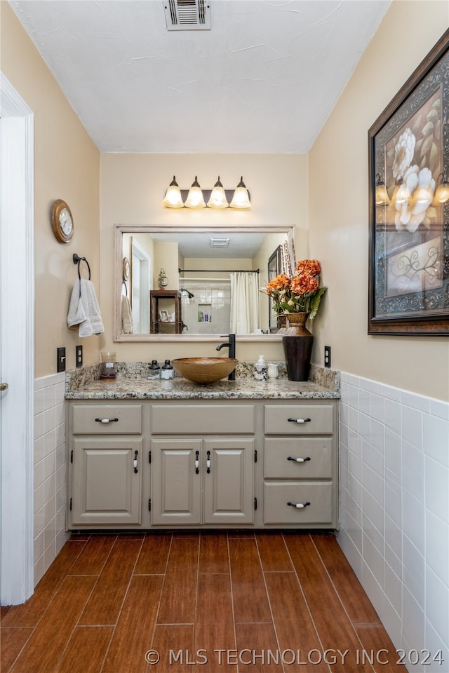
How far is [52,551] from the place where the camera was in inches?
71.1

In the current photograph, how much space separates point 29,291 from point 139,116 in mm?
1330

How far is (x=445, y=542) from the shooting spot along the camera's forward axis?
41.0 inches

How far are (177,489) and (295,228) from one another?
6.38ft

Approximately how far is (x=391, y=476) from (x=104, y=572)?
4.67 ft

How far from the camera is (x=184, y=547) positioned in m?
1.93

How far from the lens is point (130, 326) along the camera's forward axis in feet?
8.47

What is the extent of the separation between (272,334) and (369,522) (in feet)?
4.44

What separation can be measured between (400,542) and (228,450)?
0.96m

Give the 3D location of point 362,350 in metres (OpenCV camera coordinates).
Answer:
(0.66, 0.07, 1.70)

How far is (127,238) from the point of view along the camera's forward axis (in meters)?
2.60

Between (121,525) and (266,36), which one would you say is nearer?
(266,36)

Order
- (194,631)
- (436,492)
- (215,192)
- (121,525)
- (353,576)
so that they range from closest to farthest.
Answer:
(436,492)
(194,631)
(353,576)
(121,525)
(215,192)

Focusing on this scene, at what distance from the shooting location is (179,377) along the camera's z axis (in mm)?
2535

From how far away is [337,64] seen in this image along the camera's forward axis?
174 centimetres

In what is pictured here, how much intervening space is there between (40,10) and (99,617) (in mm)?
2518

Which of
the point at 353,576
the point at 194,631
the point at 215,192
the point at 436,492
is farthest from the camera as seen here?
the point at 215,192

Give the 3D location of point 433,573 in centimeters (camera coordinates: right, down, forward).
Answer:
(65, 74, 110)

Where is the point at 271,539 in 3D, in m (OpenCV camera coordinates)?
(0.27, 1.15, 2.00)

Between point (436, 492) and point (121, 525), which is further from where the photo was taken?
point (121, 525)

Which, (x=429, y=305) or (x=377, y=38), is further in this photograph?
(x=377, y=38)

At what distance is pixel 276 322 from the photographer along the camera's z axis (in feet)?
8.52

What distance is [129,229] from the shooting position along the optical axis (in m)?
2.59
